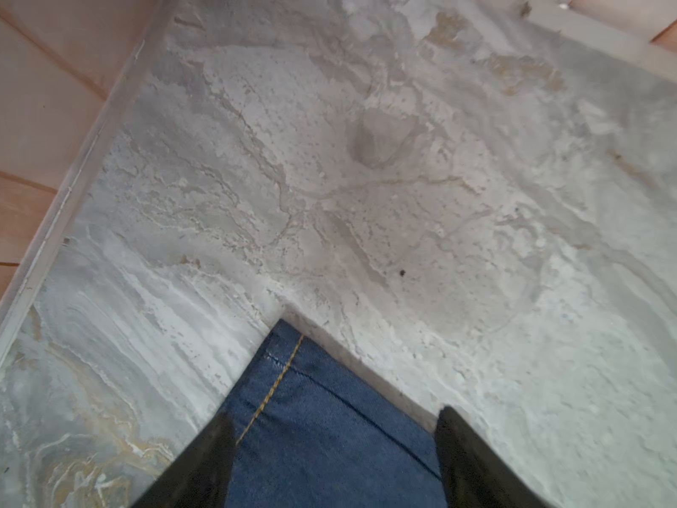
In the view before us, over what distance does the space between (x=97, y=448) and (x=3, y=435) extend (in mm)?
53

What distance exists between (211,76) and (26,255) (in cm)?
16.7

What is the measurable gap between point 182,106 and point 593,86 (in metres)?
0.208

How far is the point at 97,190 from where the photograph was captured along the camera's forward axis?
15.1 cm

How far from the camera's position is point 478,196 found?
0.140 meters

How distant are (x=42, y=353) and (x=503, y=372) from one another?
23.1cm

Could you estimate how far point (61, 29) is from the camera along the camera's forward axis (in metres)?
0.157

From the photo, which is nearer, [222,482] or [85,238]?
[222,482]

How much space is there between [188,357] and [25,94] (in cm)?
16.5

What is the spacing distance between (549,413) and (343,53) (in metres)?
0.192

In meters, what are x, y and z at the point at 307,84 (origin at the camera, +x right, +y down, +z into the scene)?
(-0.016, -0.082, 0.149)

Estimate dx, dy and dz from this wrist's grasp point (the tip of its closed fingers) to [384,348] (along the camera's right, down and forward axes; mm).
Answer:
(23, -10, 42)

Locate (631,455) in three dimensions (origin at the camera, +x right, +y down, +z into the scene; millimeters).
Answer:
(132, 85, 127)

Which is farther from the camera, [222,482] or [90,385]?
[90,385]

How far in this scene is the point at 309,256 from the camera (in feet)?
0.465

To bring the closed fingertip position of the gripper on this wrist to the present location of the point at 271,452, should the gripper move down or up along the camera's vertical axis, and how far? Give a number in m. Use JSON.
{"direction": "down", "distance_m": 0.037}

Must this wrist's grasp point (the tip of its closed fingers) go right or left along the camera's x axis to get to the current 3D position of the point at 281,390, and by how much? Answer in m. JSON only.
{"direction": "left", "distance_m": 0.027}

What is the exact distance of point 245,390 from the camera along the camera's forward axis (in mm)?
137

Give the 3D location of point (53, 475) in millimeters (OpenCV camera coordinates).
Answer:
(-144, 105, 139)

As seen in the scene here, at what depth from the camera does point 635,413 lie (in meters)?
0.128

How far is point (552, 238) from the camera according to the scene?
0.136 meters

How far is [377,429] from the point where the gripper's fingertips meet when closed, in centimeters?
5.0

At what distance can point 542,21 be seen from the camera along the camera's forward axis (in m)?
0.147

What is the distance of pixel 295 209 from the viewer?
0.144 m

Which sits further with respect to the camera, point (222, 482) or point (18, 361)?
point (18, 361)
